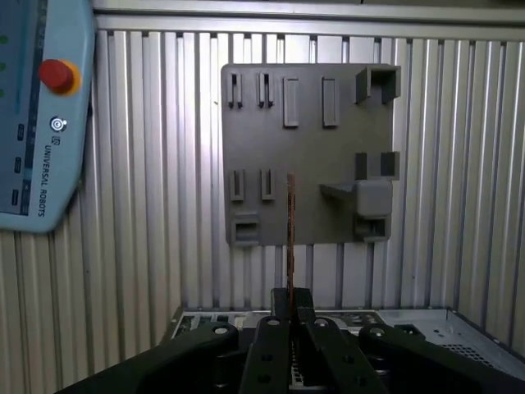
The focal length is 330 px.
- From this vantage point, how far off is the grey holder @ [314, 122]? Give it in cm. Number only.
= 38.7
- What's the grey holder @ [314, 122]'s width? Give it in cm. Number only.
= 19.9
